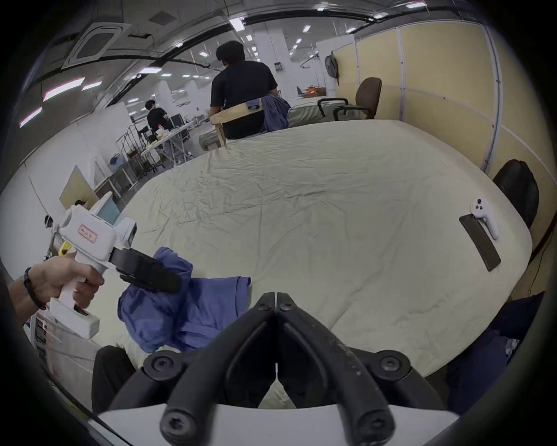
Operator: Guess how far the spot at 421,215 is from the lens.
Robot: 11.2 inches
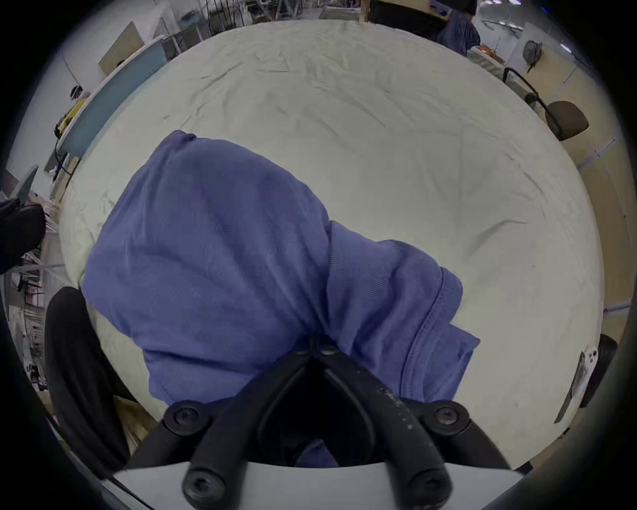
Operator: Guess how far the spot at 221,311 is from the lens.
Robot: 3.6 inches
